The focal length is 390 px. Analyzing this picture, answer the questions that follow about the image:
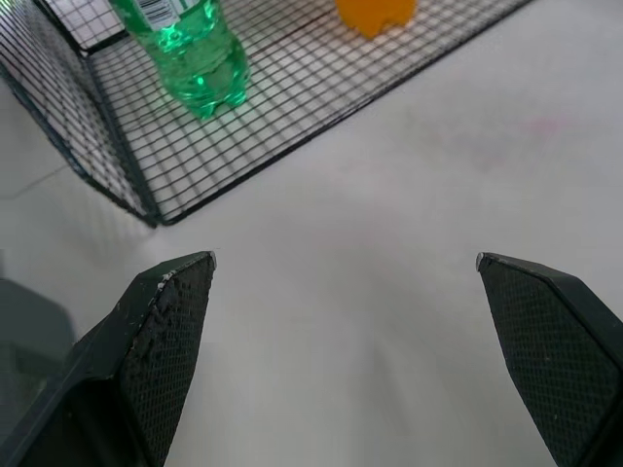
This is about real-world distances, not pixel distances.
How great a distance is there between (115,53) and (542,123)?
1.203 feet

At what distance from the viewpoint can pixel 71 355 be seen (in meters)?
0.06

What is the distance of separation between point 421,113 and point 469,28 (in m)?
0.09

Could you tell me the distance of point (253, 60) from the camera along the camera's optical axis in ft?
1.00

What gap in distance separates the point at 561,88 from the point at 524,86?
0.060ft

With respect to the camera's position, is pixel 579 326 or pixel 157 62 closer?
pixel 579 326

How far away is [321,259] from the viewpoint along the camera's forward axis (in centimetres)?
18.5

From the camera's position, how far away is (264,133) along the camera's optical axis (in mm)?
250

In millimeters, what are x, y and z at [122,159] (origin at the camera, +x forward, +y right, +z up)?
(267, -133, 54)

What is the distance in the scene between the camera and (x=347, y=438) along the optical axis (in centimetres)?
14.0

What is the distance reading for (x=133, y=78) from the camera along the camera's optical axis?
0.33 metres

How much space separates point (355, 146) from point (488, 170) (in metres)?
0.07

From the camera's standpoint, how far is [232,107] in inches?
10.79

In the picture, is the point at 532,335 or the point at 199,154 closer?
the point at 532,335

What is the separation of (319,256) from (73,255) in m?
0.15

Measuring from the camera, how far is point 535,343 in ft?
0.25

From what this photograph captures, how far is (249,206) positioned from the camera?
0.21 m

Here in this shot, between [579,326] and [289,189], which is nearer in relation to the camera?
[579,326]

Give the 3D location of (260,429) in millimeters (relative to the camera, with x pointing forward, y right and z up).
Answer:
(147, -20, -75)

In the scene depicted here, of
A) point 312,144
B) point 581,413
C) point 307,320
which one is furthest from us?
point 312,144

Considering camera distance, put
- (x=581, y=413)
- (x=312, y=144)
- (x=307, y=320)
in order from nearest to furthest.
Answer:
1. (x=581, y=413)
2. (x=307, y=320)
3. (x=312, y=144)

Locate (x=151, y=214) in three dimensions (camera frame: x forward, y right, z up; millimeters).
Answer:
(226, -95, 13)

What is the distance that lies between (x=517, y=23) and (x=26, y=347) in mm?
320
